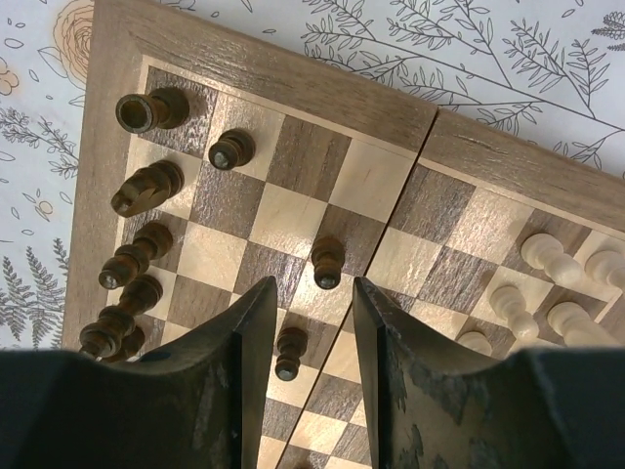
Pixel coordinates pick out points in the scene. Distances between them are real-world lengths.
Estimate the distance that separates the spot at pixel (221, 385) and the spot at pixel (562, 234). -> roughly 17.0 centimeters
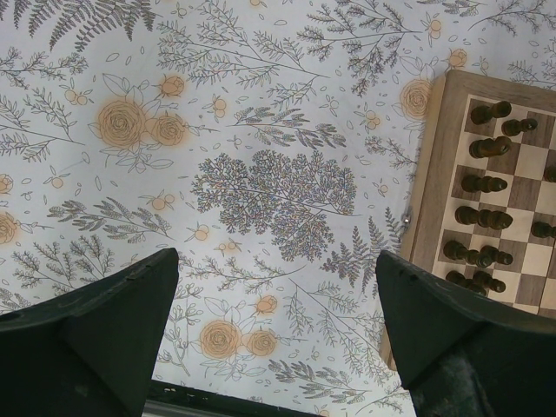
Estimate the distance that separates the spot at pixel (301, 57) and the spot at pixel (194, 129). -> roughly 11.9 centimeters
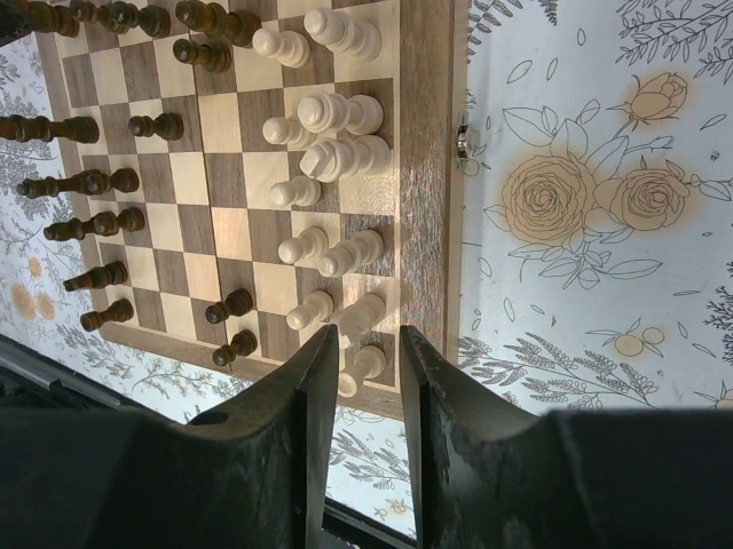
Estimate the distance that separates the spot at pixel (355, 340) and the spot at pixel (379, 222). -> roughly 5.8 centimeters
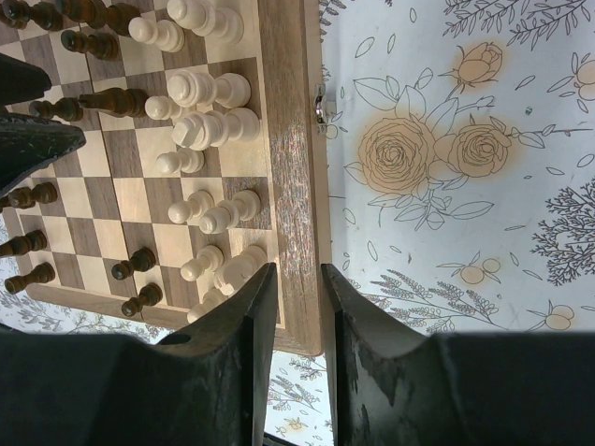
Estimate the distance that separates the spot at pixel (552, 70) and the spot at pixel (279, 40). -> roughly 12.5 centimeters
